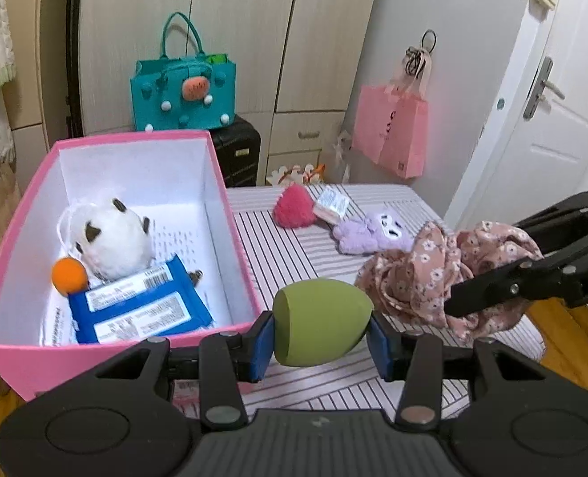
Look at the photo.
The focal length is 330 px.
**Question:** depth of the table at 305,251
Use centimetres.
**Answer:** ~41.5cm

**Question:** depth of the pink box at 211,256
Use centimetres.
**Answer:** ~37.3cm

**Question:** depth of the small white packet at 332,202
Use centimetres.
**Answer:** ~44.5cm

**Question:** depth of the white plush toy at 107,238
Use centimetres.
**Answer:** ~28.6cm

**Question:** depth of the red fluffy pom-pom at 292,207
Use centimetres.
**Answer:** ~43.1cm

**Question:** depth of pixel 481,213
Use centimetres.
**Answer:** ~104.1cm

